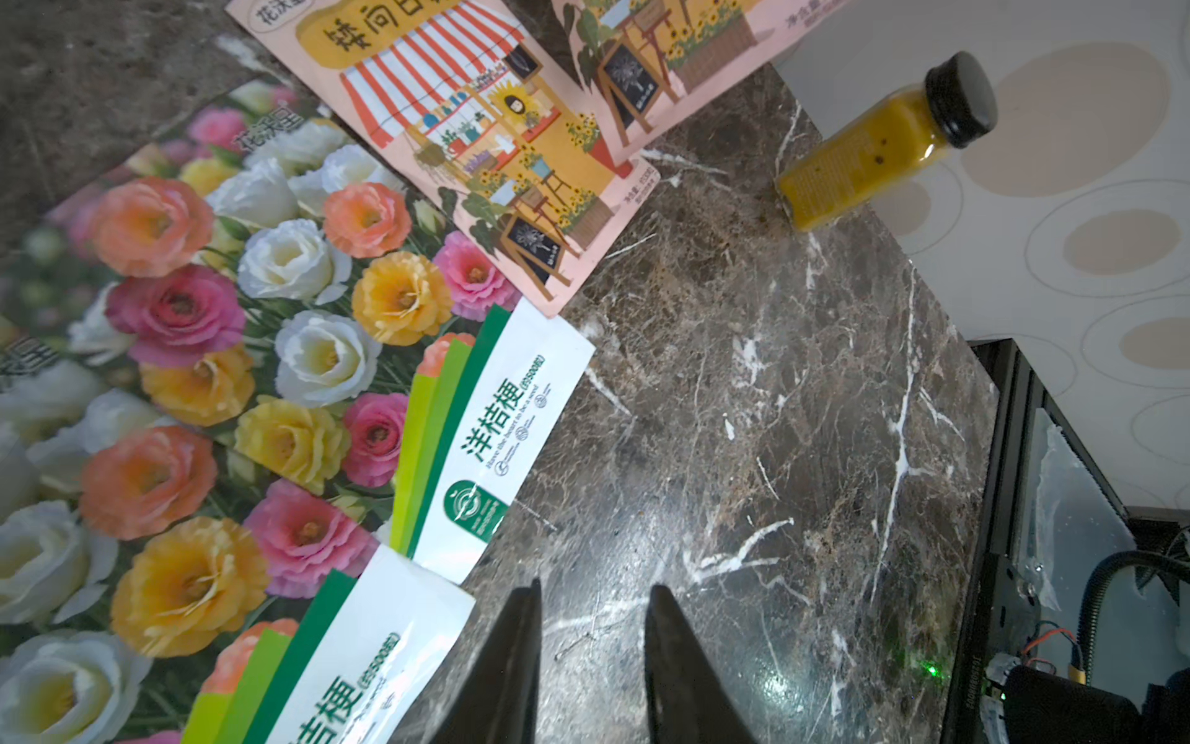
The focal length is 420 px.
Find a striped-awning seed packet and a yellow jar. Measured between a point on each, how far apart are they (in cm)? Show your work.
Striped-awning seed packet: pixel (436, 75), depth ≈ 19.8 cm
Yellow jar: pixel (939, 115), depth ≈ 21.4 cm
Offset across the image ≈ 25.3 cm
Depth offset = 21.4 - 19.8 = 1.6 cm
Distance = √(offset across the image² + depth offset²) = √(25.3² + 1.6²) = 25.4 cm
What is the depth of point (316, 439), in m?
0.151
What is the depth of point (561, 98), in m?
0.229
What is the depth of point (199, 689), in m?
0.128
